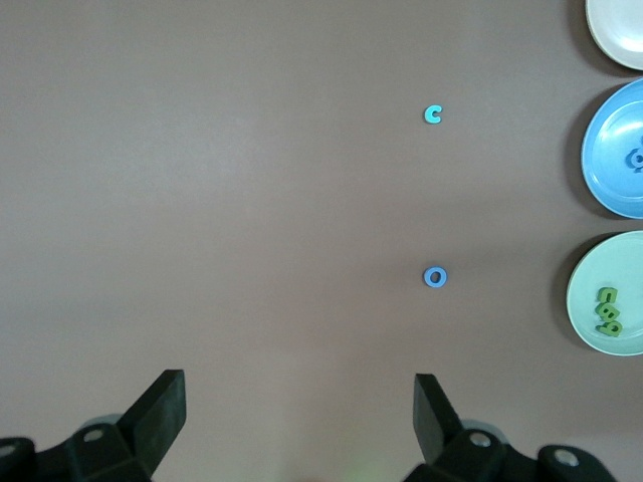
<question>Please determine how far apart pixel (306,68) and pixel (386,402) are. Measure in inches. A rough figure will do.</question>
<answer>It's about 21in.</answer>
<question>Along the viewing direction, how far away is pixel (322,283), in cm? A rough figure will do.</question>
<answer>Around 61cm.</answer>
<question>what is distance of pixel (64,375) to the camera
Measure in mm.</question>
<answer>Its depth is about 651mm.</answer>
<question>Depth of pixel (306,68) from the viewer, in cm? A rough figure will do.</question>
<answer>I'd estimate 55cm.</answer>
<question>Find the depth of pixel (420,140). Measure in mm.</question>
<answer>About 571mm from the camera.</answer>
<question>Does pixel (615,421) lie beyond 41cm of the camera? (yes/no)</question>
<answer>yes</answer>
